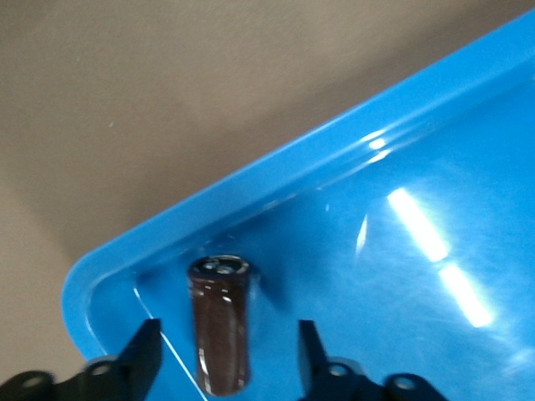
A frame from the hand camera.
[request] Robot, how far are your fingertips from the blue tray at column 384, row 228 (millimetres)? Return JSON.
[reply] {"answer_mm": 91}
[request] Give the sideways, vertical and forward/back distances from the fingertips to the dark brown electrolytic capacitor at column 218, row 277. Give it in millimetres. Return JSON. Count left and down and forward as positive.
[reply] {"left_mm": 3, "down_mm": -37, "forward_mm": -11}
